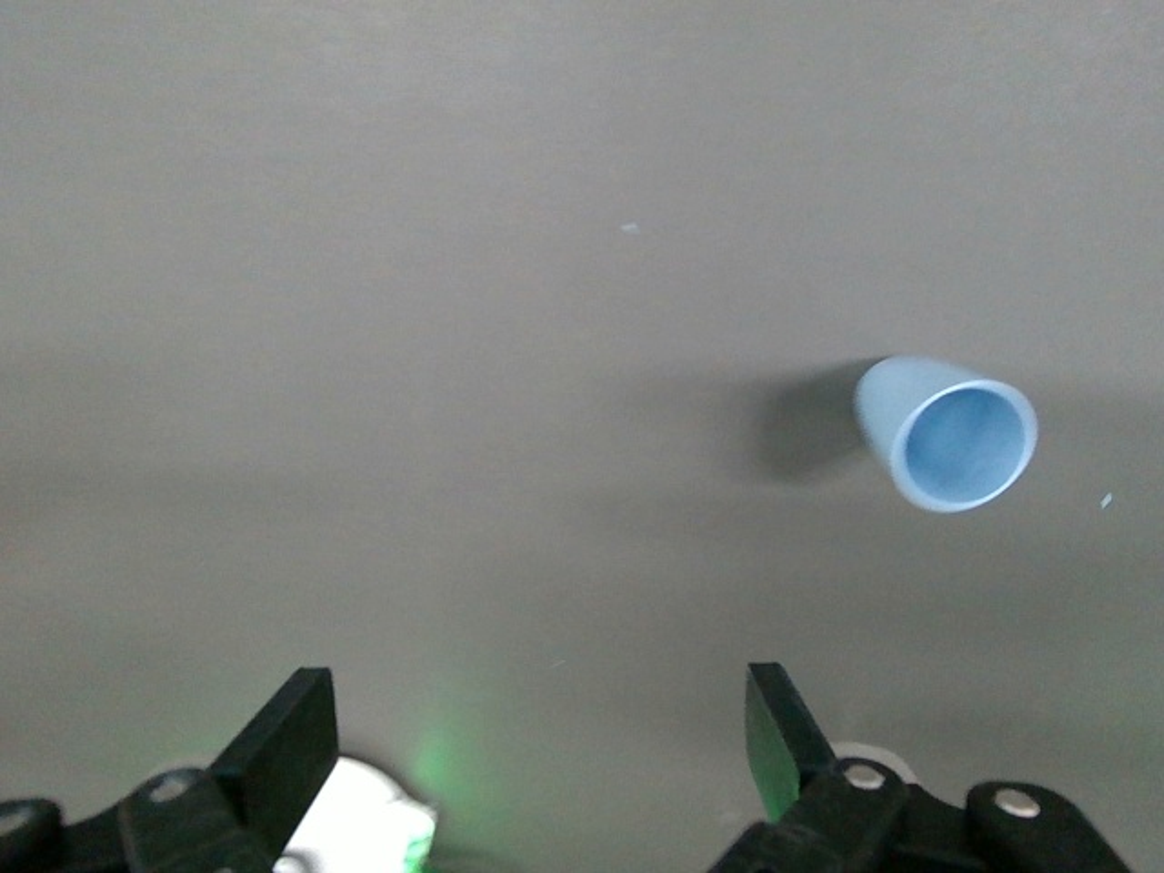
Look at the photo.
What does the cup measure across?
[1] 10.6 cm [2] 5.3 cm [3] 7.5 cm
[1] 10.6 cm
